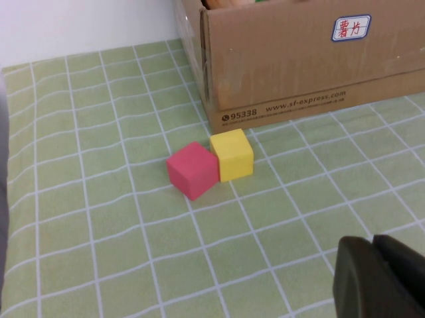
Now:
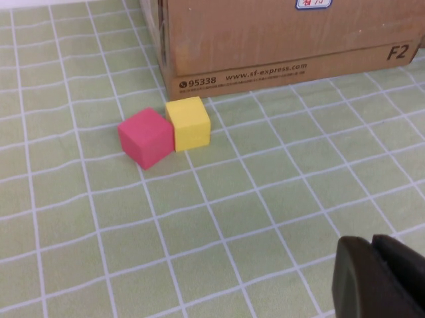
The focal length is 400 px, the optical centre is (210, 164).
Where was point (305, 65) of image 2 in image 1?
[344, 92]
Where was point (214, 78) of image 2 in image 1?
[254, 110]
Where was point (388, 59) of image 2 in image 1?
out of view
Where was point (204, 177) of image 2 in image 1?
[249, 206]
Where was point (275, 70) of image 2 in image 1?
[314, 99]
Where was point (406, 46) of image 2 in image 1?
out of view
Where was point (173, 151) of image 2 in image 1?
[218, 182]
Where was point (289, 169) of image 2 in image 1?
[334, 196]
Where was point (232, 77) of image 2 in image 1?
[272, 108]
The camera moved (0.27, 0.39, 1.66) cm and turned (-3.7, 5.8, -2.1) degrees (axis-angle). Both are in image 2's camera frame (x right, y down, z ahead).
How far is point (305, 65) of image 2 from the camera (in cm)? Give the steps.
Same point in image 1: (344, 92)
Lens distortion: small
With the camera's turn undone = (344, 92) rotated by (3.7, -5.8, 2.1) degrees = (305, 72)
Disparity in y = 72 − 65 = 7 px, too small to triangulate
Depth ≈ 45.2 cm
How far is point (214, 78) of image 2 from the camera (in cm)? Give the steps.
Same point in image 1: (254, 110)
Lens distortion: small
With the camera's turn undone = (254, 110) rotated by (3.7, -5.8, 2.1) degrees = (216, 85)
Disparity in y = 85 − 78 = 7 px, too small to triangulate
Depth ≈ 42.8 cm
